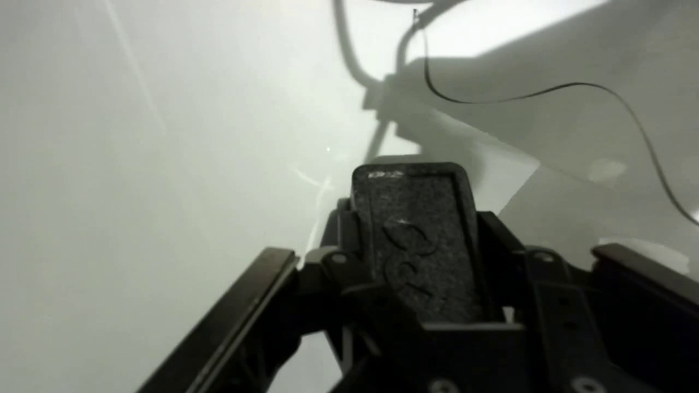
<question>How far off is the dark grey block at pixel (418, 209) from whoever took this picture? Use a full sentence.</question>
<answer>The camera is separated from the dark grey block at pixel (418, 209) by 15.9 cm.</answer>
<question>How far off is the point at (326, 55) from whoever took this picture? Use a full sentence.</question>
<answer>The camera is separated from the point at (326, 55) by 30.9 cm.</answer>
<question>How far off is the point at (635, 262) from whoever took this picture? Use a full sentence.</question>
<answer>The camera is separated from the point at (635, 262) by 12.1 cm.</answer>
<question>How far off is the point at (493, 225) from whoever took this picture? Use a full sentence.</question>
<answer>The camera is separated from the point at (493, 225) by 15.2 cm.</answer>
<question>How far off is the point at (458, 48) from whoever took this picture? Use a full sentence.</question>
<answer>The camera is separated from the point at (458, 48) by 31.0 cm.</answer>
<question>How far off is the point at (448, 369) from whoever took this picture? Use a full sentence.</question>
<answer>The camera is separated from the point at (448, 369) by 7.3 cm.</answer>
